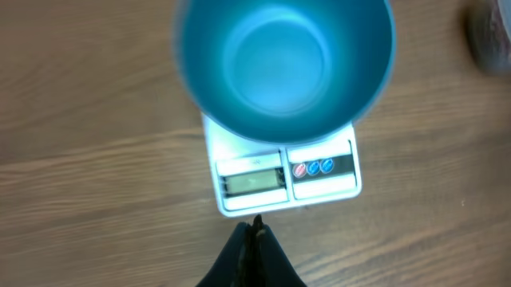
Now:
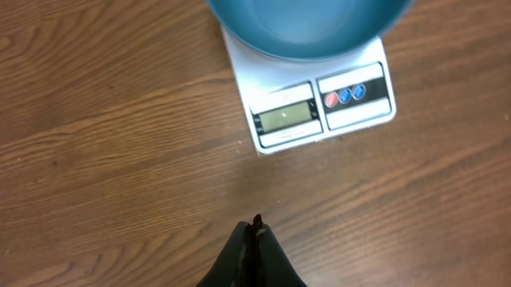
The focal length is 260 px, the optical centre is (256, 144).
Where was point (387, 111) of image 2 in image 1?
[353, 186]
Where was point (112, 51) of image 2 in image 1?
[87, 93]
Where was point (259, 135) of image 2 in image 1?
[224, 198]
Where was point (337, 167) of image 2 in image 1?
[300, 237]
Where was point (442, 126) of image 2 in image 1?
[404, 205]
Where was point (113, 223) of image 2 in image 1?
[55, 276]
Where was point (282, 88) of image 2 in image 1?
[252, 153]
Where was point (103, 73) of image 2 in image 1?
[73, 114]
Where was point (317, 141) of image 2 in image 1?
[282, 209]
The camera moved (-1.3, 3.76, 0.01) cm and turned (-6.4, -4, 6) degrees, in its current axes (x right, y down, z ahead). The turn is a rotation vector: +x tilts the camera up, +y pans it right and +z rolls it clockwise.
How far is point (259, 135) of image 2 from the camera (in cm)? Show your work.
Match in image 1: (224, 198)
Lens distortion: small
Without the rotation = (224, 198) rotated by (6.4, 4, -6) degrees = (247, 170)
Parallax in y = 170 - 135 = 35 px
Pixels from centre = 170 - 144 = 26 px
Depth = (focal length × move down - pixels from centre × move ahead) / parallax = (260 × 3.76 - 26 × 0.01) / 35 = (977.6 - 0.26) / 35 = 977.34 / 35 = 27.9 cm
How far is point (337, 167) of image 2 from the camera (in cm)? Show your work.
Match in image 1: (300, 237)
Lens distortion: small
Without the rotation = (300, 237) rotated by (6.4, 4, -6) degrees = (325, 201)
Parallax in y = 201 - 167 = 34 px
Pixels from centre = 201 - 144 = 57 px
Depth = (focal length × move down - pixels from centre × move ahead) / parallax = (260 × 3.76 - 57 × 0.01) / 34 = (977.6 - 0.57) / 34 = 977.03 / 34 = 28.7 cm
